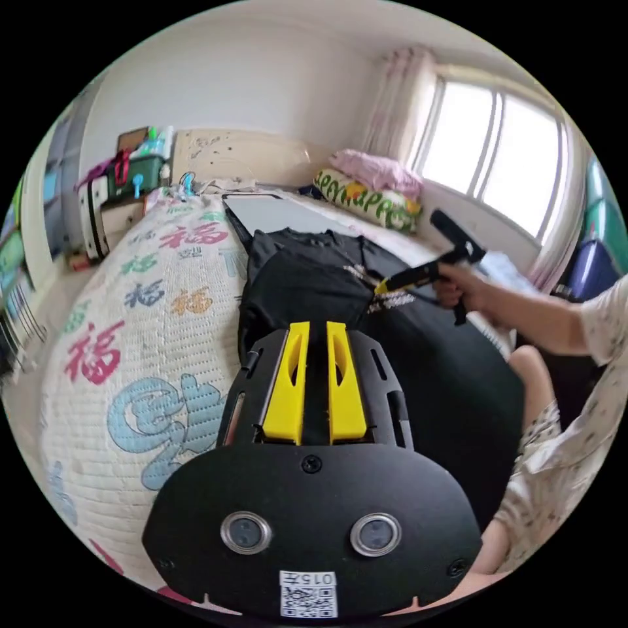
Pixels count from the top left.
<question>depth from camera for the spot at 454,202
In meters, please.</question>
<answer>approximately 1.311 m</answer>
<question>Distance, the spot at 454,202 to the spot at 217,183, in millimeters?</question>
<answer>approximately 2358 mm</answer>
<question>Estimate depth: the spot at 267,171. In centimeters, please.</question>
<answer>approximately 179.8 cm</answer>
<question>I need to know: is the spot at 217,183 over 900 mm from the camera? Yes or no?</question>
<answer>yes</answer>
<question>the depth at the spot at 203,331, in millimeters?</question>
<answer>approximately 265 mm</answer>
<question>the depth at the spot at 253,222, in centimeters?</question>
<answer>approximately 68.8 cm</answer>
